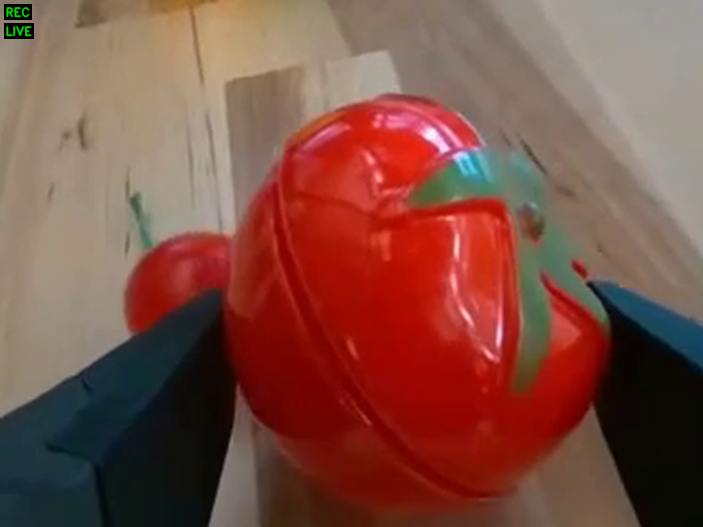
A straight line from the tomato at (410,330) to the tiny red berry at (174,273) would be 5 cm long.
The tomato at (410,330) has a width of 4 cm.
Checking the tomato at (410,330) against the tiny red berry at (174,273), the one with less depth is the tomato.
